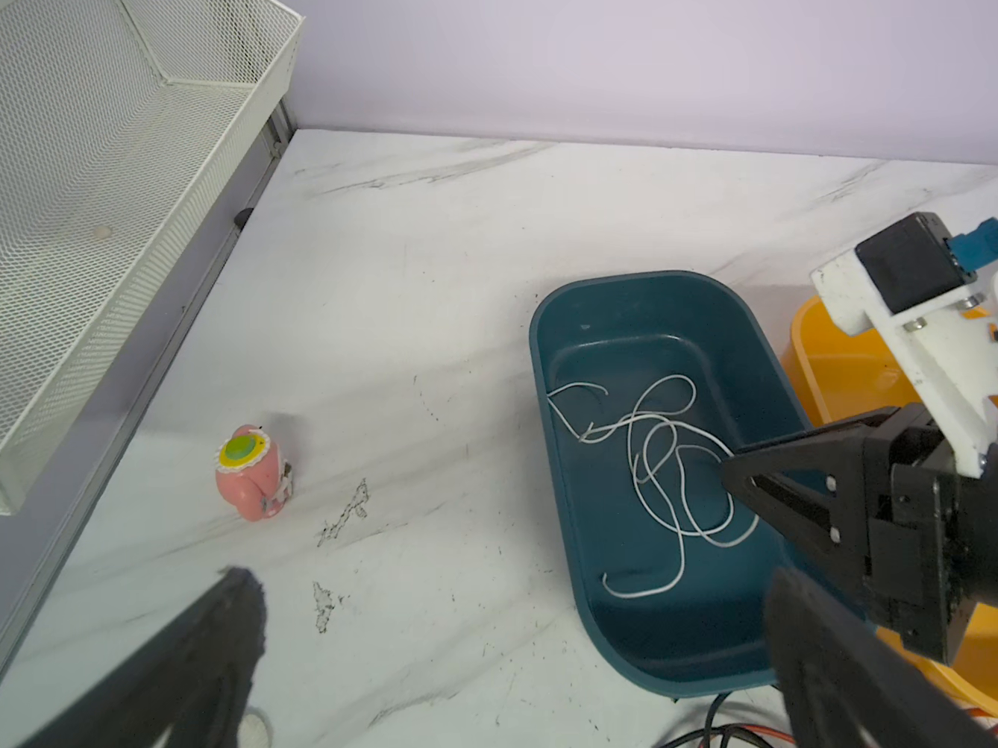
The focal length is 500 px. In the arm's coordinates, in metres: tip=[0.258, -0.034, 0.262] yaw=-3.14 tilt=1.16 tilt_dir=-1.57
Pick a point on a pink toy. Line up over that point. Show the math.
Pink toy: at (250, 472)
Where the gripper would land: (513, 711)
Error right in the image: about -0.160 m
Error up in the image: about 0.107 m
Image right, in the arm's axes = (cos(yaw), sin(yaw)) = (cos(-3.14), sin(-3.14)) = (-1.000, -0.002)
Image up, in the arm's axes = (-sin(yaw), cos(yaw)) = (0.002, -1.000)
Move = error right * image right + error up * image up = -0.160 * (-1.000, -0.002) + 0.107 * (0.002, -1.000) = (0.160, -0.107) m
Target = tip + move = (0.258, -0.034) + (0.160, -0.107) = (0.418, -0.141) m
Distance to move = sqrt(0.160^2 + (-0.107)^2) = 0.192 m
Lined up before moving (within 0.02 m)? 0.192 >= 0.02, so no
